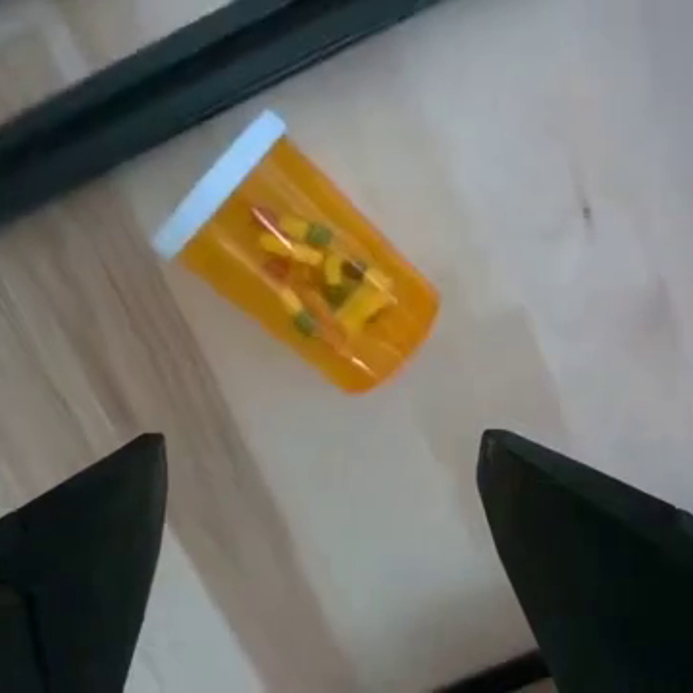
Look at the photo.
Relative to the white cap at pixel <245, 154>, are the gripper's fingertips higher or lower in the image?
In the image, the gripper's fingertips appear lower than the white cap at pixel <245, 154>.

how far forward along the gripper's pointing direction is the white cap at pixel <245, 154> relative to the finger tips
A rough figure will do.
6 centimetres or so.

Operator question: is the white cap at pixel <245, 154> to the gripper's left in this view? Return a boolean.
True

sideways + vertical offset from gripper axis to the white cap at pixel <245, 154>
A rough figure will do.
It's 2 centimetres left and 5 centimetres up in the gripper's frame.

